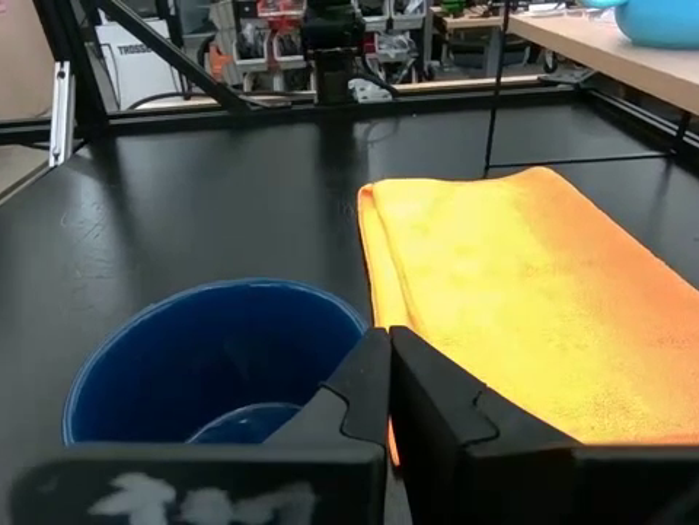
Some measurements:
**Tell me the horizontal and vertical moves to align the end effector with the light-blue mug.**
17.8 centimetres right, then 9.0 centimetres up.

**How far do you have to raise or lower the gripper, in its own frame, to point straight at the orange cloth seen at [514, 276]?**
7.2 centimetres down.

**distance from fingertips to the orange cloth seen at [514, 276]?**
25.4 centimetres.

